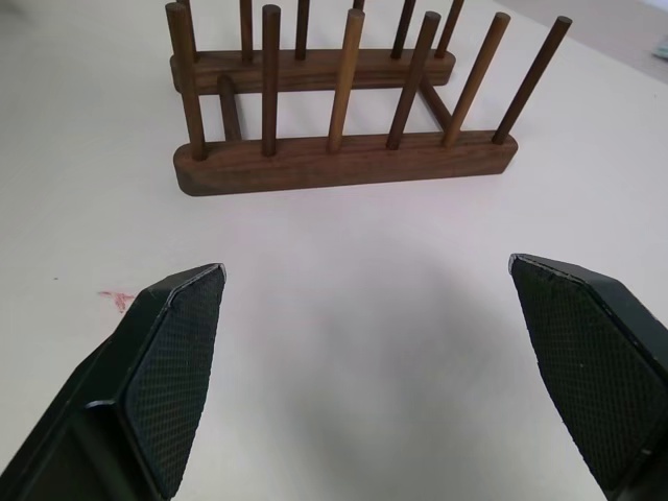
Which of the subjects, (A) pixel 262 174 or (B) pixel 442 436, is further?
(A) pixel 262 174

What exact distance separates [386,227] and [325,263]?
42 mm

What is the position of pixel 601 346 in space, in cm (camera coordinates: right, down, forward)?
(4.6, 1.6, 6.9)

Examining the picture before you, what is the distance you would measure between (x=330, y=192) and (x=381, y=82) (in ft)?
0.411

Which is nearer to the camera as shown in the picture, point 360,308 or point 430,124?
point 360,308

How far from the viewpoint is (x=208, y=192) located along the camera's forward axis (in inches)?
8.70

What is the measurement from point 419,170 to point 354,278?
0.087 meters

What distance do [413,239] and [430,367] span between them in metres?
0.070

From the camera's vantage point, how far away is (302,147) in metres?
0.231

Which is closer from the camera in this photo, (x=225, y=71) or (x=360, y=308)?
(x=360, y=308)

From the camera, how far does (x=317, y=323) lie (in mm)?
182

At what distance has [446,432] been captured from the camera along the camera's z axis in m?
0.157

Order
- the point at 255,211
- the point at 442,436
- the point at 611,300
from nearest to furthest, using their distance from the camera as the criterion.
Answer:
the point at 611,300 < the point at 442,436 < the point at 255,211

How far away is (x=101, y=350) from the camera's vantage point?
0.064 m

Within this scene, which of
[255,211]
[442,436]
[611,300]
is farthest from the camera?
[255,211]

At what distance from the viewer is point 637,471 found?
6.2 centimetres

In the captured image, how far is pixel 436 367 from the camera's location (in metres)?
0.172

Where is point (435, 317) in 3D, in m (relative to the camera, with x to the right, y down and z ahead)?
(0.048, 0.030, 0.185)

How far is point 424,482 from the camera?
5.80 inches

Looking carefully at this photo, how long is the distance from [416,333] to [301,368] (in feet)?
0.173

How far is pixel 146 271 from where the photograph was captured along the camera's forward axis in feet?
0.628

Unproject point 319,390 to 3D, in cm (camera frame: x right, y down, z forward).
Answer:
(-0.3, 5.6, 16.4)

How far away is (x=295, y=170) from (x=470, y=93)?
103 millimetres
